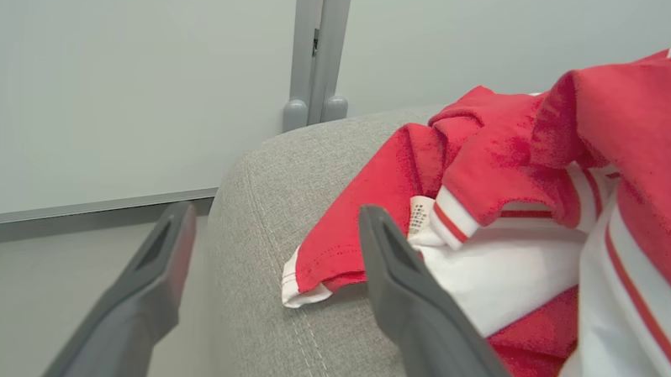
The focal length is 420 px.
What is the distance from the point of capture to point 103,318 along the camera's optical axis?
0.067 m

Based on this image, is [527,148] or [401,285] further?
[527,148]

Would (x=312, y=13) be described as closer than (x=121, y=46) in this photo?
No

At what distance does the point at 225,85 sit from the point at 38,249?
42.2 cm

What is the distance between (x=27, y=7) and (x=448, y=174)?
0.518 m

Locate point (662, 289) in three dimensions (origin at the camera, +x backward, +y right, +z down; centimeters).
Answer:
(-13.9, 9.7, 3.0)

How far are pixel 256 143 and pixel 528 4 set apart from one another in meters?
0.482

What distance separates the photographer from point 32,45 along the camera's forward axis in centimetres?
45.3

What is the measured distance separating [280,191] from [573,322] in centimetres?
19.4

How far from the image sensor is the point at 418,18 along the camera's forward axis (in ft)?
2.111

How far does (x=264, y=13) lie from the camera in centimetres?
54.9

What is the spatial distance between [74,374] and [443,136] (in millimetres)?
218

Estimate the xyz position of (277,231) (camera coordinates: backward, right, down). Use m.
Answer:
(-0.287, -0.041, 0.031)

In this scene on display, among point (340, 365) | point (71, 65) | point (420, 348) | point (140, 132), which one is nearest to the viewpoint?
point (420, 348)

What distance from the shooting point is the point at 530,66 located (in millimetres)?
781

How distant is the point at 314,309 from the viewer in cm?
24.0

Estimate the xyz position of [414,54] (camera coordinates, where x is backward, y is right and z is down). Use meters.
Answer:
(-0.678, 0.121, -0.212)

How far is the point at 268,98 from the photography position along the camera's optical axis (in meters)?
0.629

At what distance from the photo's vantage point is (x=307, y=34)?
594mm

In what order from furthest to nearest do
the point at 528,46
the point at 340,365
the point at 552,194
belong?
1. the point at 528,46
2. the point at 340,365
3. the point at 552,194

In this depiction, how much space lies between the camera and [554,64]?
79.6 centimetres

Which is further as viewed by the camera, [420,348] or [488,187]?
[488,187]

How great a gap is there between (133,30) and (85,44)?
6.4 centimetres
